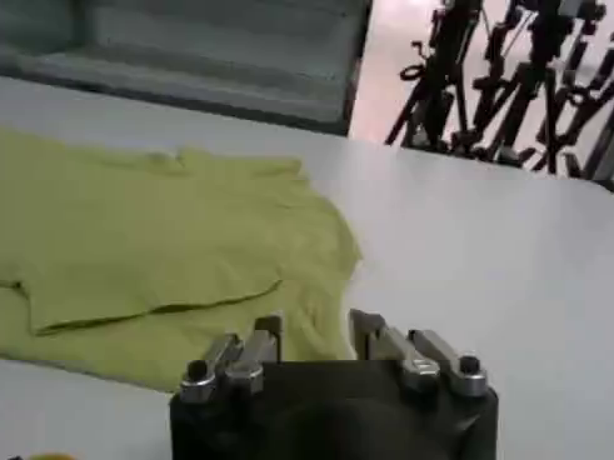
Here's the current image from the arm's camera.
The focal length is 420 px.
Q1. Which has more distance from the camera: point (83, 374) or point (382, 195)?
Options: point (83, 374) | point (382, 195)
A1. point (382, 195)

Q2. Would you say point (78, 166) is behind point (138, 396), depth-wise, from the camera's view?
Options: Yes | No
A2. Yes

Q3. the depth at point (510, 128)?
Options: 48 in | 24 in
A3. 48 in

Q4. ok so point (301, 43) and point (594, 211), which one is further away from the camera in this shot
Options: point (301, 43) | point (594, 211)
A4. point (301, 43)

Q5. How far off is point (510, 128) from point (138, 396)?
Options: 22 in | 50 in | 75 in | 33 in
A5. 50 in

